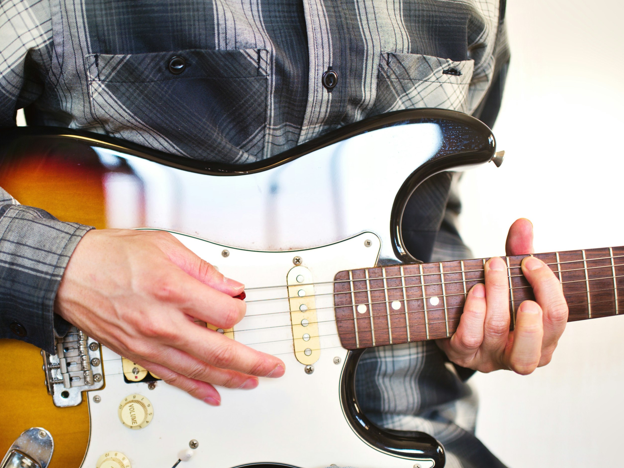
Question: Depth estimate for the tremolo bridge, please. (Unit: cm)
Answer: about 43.2cm

